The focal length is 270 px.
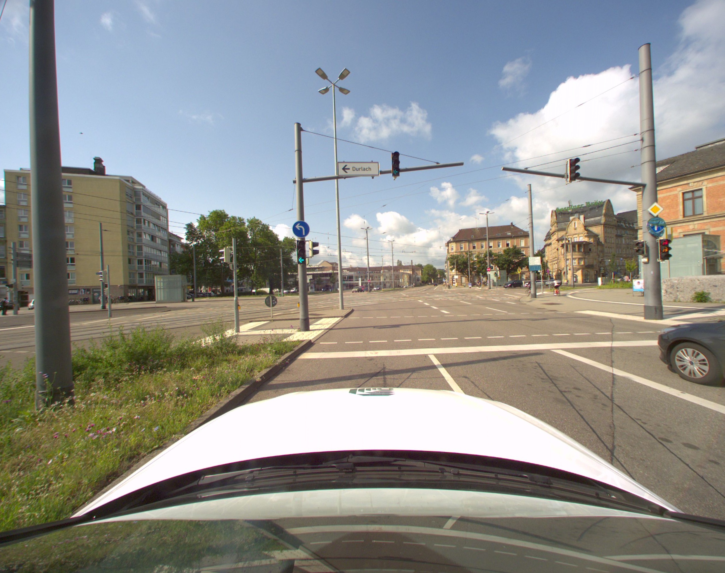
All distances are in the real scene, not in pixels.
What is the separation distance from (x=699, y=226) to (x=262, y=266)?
79627 millimetres

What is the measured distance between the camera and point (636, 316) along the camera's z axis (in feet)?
38.6

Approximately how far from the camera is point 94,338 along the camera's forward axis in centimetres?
995

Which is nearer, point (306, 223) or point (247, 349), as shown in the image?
point (247, 349)

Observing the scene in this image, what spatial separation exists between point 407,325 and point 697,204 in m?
39.6

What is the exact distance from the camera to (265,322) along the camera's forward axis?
41.8ft

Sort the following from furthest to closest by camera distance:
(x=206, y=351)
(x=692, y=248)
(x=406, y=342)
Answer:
(x=692, y=248) → (x=406, y=342) → (x=206, y=351)

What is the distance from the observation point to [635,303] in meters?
15.6

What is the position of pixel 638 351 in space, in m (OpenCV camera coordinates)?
(6.02, 1.45, 6.03)

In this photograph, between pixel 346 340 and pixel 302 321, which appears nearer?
pixel 346 340

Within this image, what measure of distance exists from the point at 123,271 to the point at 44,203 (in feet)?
205

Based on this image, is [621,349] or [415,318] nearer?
[621,349]

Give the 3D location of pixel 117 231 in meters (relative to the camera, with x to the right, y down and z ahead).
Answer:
(-45.51, -9.56, 49.45)

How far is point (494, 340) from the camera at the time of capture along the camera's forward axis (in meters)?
7.43

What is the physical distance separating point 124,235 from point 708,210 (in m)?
81.2

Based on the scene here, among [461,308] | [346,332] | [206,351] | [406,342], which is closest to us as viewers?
[206,351]

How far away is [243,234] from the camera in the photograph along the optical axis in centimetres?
5918

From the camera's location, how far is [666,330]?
4633 millimetres

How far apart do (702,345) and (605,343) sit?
300cm

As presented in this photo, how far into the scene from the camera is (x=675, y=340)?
452cm

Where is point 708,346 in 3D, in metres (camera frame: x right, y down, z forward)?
(4.95, 0.88, 3.94)

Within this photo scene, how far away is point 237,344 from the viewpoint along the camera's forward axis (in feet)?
20.9

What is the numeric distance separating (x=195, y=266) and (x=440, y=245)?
164ft
